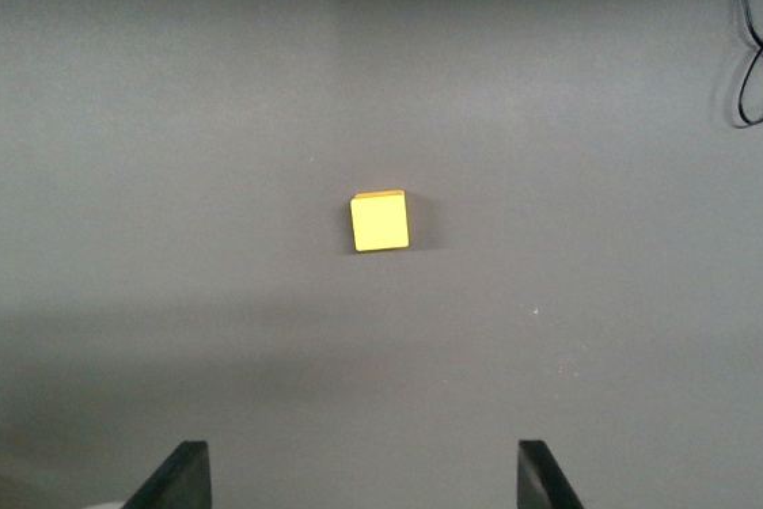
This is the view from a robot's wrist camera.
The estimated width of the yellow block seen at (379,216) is 50 millimetres.
